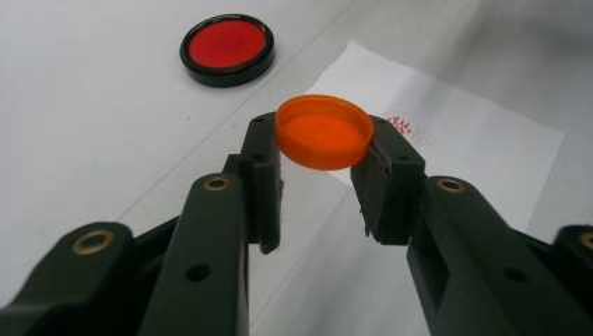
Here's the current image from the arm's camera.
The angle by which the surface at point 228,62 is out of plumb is 88 degrees.
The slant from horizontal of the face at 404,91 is 0 degrees.
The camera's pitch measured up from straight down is 32 degrees.
